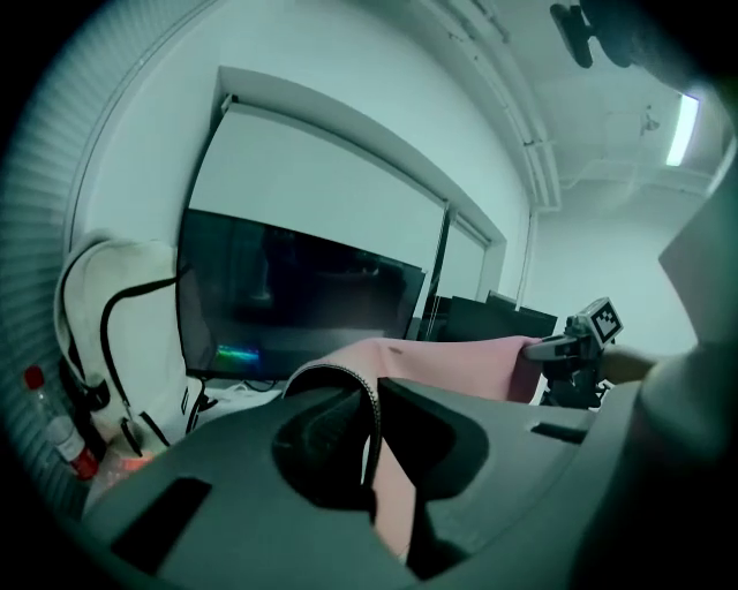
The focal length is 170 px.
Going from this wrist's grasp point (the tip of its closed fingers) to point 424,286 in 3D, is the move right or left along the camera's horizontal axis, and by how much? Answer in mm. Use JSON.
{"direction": "right", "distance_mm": 345}

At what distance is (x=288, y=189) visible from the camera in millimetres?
574

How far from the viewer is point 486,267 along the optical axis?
156.6cm

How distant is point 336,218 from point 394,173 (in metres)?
0.422

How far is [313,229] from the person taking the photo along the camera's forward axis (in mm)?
663

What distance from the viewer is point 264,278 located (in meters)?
0.318

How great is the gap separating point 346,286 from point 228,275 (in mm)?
253

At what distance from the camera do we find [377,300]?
0.467 m

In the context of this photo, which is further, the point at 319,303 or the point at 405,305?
the point at 405,305

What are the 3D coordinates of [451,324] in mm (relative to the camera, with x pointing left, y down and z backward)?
(-329, 122, -665)

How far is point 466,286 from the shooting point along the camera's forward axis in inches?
58.44

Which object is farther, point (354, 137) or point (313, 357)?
point (354, 137)

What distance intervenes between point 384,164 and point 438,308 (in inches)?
40.78

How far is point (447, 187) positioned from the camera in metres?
0.896

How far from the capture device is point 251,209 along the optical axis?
1.724 ft

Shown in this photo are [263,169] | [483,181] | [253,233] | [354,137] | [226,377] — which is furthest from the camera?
[483,181]

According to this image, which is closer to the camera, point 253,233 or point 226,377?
point 253,233

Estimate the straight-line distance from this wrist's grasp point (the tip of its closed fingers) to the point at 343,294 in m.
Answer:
0.316

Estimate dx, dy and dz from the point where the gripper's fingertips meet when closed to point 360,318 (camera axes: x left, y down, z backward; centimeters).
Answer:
(3.4, 1.1, -34.7)

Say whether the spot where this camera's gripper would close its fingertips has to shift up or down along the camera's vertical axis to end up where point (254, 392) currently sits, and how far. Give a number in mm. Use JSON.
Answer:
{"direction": "down", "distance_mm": 242}

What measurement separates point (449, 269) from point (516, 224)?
3.987ft

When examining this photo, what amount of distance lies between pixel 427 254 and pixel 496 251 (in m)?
1.009

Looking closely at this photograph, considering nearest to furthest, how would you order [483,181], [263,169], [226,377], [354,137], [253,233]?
[253,233], [226,377], [263,169], [354,137], [483,181]

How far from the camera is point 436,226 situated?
1.036 meters

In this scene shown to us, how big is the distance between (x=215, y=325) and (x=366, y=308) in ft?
1.163

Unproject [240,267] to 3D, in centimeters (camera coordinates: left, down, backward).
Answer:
(25.1, -5.1, -28.9)

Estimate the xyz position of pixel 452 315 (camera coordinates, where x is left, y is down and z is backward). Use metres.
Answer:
(-0.327, 0.083, -0.651)
